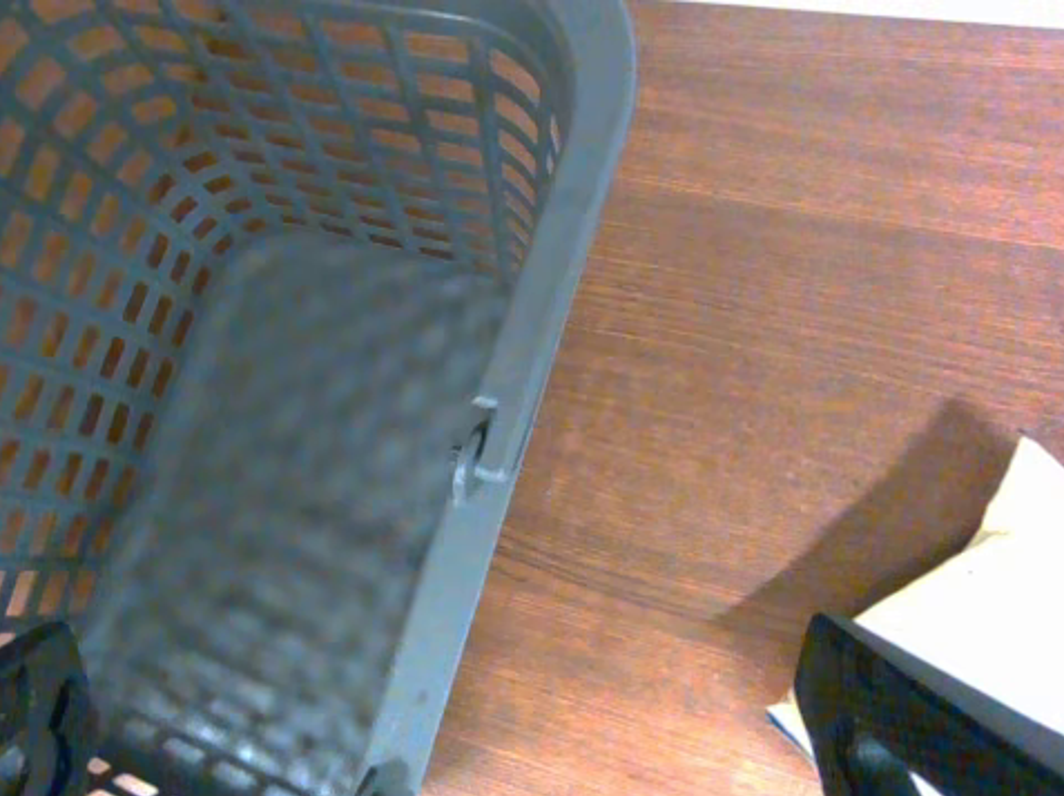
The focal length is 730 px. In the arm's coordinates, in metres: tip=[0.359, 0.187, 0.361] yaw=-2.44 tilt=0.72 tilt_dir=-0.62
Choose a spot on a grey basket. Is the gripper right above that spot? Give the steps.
Grey basket: pixel (163, 237)
Where the gripper would land: (569, 596)
Gap right in the picture ≈ -0.241 m
Gap up in the picture ≈ 0.218 m
Picture right, in the arm's axes = (cos(yaw), sin(yaw)) = (cos(-2.44), sin(-2.44)) = (-0.764, -0.645)
Picture up, in the arm's axes = (-sin(yaw), cos(yaw)) = (0.645, -0.764)
Move = gap right * picture right + gap up * picture up = -0.241 * (-0.764, -0.645) + 0.218 * (0.645, -0.764) = (0.325, -0.011) m
New position = tip + move = (0.359, 0.187) + (0.325, -0.011) = (0.684, 0.176) m
Length of the move = sqrt(0.325^2 + (-0.011)^2) = 0.325 m
Lined up (within 0.02 m)? 0.325 >= 0.02, so no
